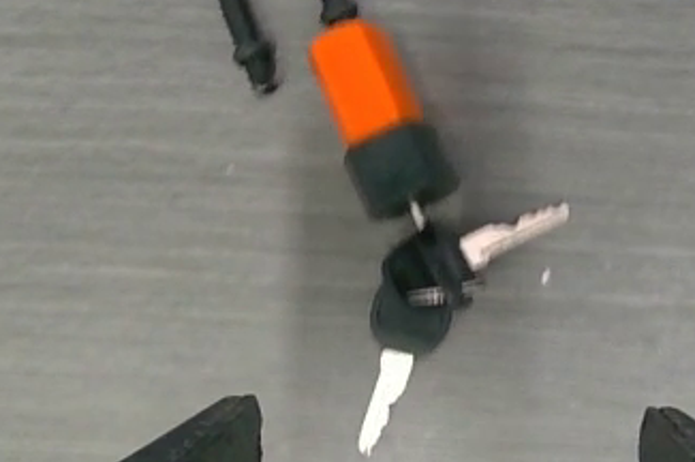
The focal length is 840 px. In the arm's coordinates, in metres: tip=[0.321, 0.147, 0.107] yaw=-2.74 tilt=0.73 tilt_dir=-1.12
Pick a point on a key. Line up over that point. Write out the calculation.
Key: at (394, 375)
Where the gripper would land: (464, 344)
Error right in the image ≈ -0.020 m
Error up in the image ≈ -0.009 m
Image right, in the arm's axes = (cos(yaw), sin(yaw)) = (cos(-2.74), sin(-2.74)) = (-0.920, -0.391)
Image up, in the arm's axes = (-sin(yaw), cos(yaw)) = (0.391, -0.920)
Move = error right × image right + error up × image up = -0.020 × (-0.920, -0.391) + (-0.009) × (0.391, -0.920) = (0.015, 0.016) m
New position = tip + move = (0.321, 0.147) + (0.015, 0.016) = (0.336, 0.163) m
Length of the move = √(0.015² + 0.016²) = 0.022 m
Lined up before moving (within 0.02 m)? 0.022 ≥ 0.02, so no
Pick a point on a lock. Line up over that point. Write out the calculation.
Lock: at (398, 165)
Where the gripper would land: (464, 344)
Error right in the image ≈ -0.014 m
Error up in the image ≈ 0.048 m
Image right, in the arm's axes = (cos(yaw), sin(yaw)) = (cos(-2.74), sin(-2.74)) = (-0.920, -0.391)
Image up, in the arm's axes = (-sin(yaw), cos(yaw)) = (0.391, -0.920)
Move = error right × image right + error up × image up = -0.014 × (-0.920, -0.391) + 0.048 × (0.391, -0.920) = (0.032, -0.039) m
New position = tip + move = (0.321, 0.147) + (0.032, -0.039) = (0.353, 0.108) m
Length of the move = √(0.032² + (-0.039)²) = 0.050 m
Lined up before moving (within 0.02 m)? 0.050 ≥ 0.02, so no
